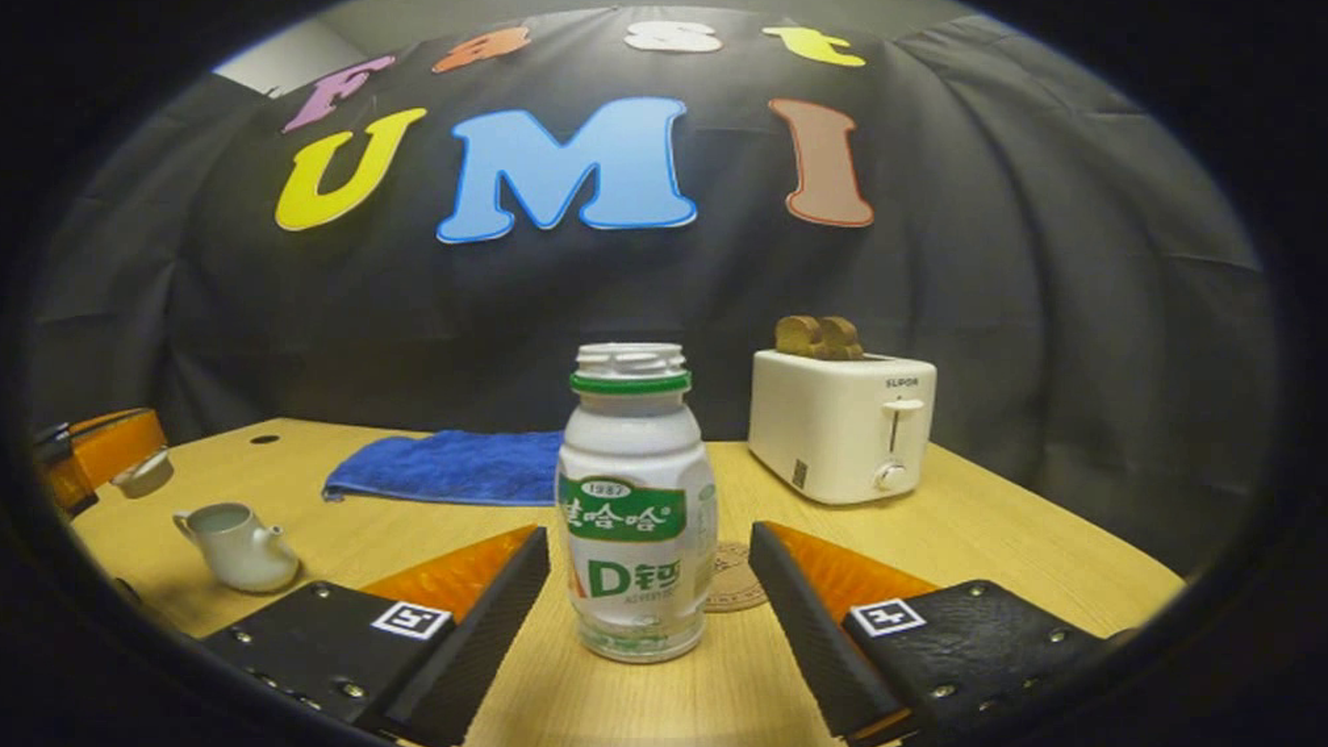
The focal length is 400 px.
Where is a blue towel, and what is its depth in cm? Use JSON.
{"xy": [455, 466], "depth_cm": 37.6}
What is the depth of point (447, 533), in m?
0.275
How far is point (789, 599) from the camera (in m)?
0.095
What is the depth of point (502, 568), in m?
0.108
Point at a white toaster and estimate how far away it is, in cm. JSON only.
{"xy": [840, 410], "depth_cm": 29.0}
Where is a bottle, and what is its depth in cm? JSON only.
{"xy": [637, 476], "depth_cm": 12.7}
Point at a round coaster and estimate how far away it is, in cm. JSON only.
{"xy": [735, 588], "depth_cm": 20.5}
